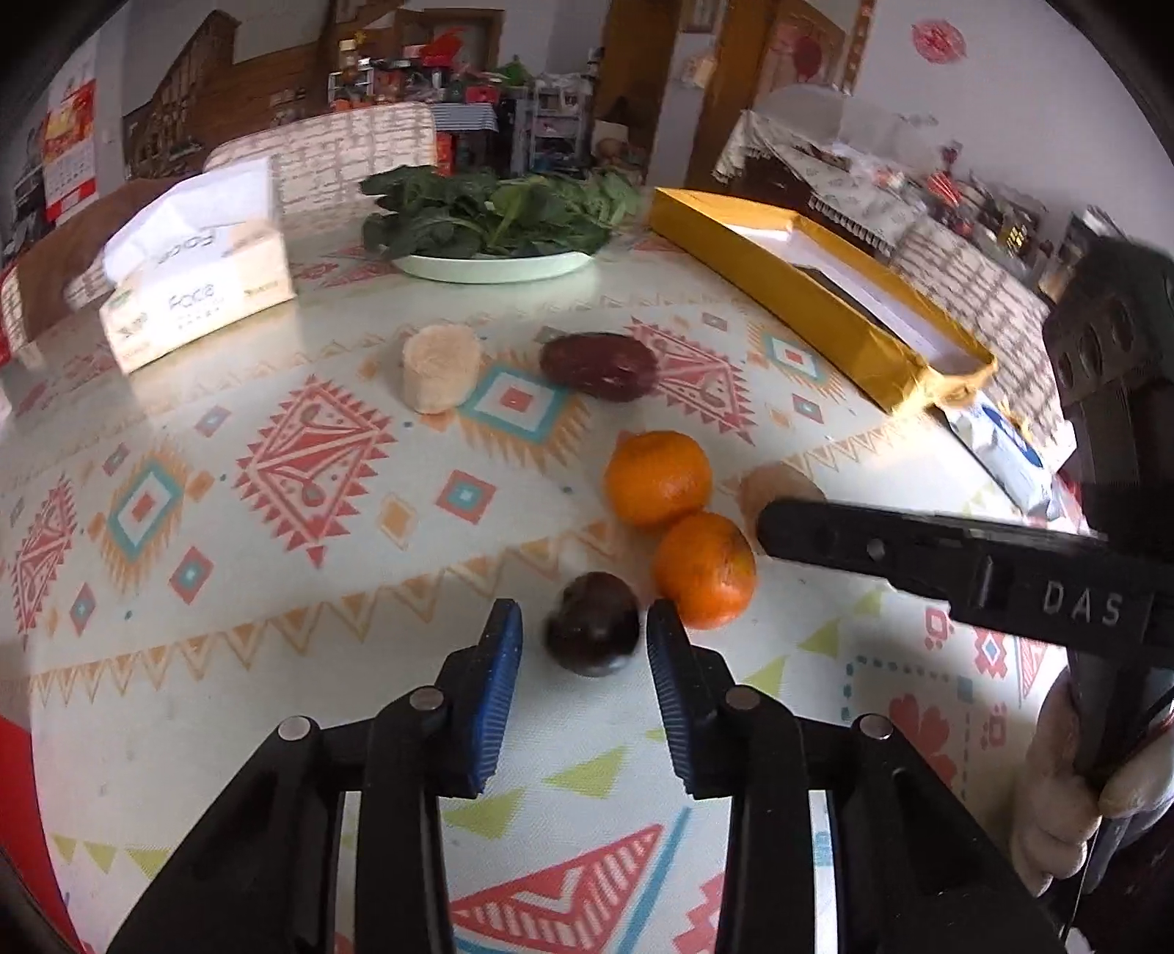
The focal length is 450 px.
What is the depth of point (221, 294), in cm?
19.2
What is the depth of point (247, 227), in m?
0.191
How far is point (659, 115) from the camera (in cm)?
221.9
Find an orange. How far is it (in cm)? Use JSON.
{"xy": [703, 564], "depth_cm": 11.8}
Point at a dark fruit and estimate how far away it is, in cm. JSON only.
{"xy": [593, 630], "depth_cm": 10.8}
